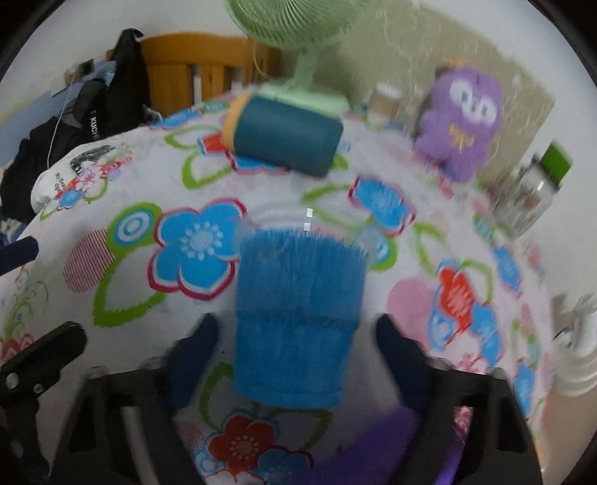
Pixel (135, 196) vs pixel (316, 88): is the first one nearer the camera? Answer in JSON.
Answer:
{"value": true}
Pixel (302, 368) vs pixel (106, 310): is the first one nearer the camera? Answer in JSON.
Answer:
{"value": true}
Pixel (180, 375) vs pixel (202, 217): is the first one nearer the camera? Answer in JSON.
Answer:
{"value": true}
Need depth of pixel (116, 167) from the camera. Report lengths in millimeters. Answer in JSON.
Answer:
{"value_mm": 189}
Pixel (202, 217) from pixel (302, 368), distance (millimeters)? Answer in JSON.
Answer:
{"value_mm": 142}
